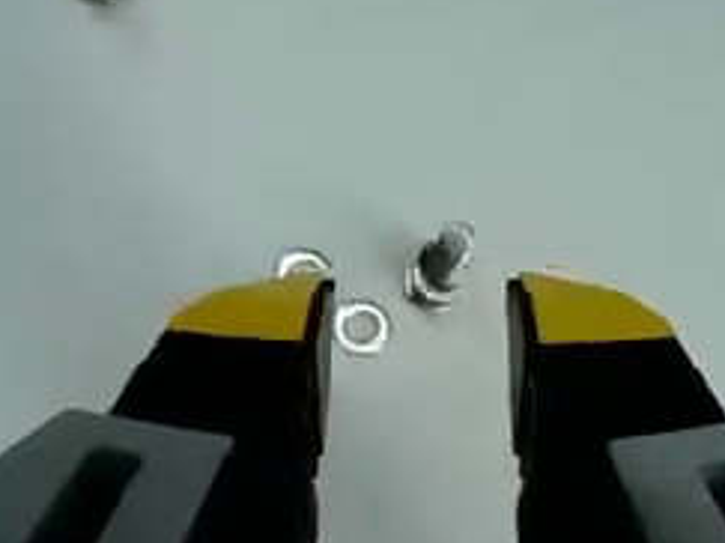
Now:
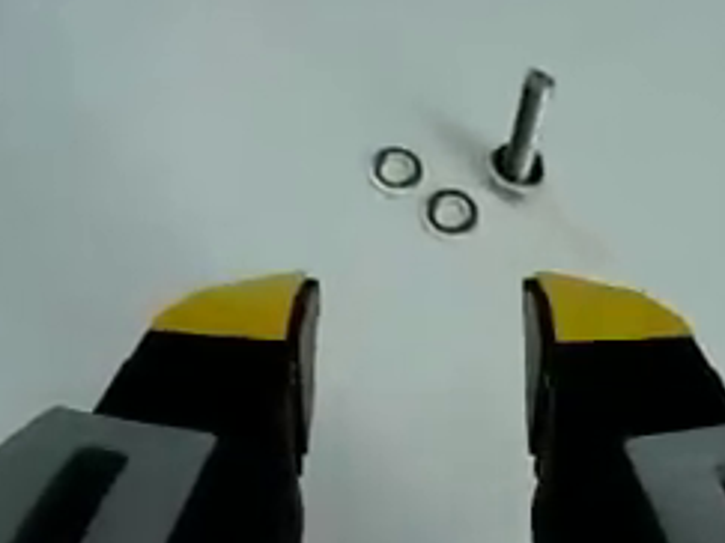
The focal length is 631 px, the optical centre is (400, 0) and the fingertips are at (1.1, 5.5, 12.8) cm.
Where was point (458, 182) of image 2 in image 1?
[371, 292]
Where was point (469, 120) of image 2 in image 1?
[387, 214]
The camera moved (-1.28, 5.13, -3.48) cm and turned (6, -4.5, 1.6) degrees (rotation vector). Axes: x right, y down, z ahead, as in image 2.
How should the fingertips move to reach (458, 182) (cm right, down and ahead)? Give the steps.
Same point in image 1: (371, 292)
Lens distortion: too large to triangulate
Depth ≈ 22.0 cm
Right of the camera ≈ 2.1 cm
Down from the camera ≈ 6.5 cm
From the fingertips = (right, down, depth) - fingertips = (2.1, 6.5, 22.0) - (1.1, 5.5, 12.8) = (1.0, 1.0, 9.2) cm
Would the fingertips close on that exact spot? no
